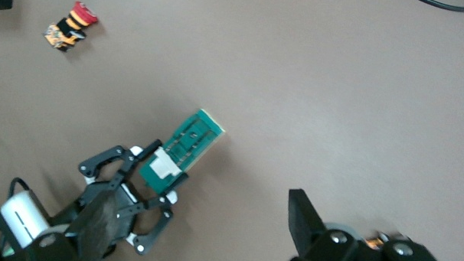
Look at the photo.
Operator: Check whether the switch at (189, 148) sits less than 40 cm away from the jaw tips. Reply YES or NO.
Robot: YES
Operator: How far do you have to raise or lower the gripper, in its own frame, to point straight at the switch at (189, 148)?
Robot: down by 3.5 cm
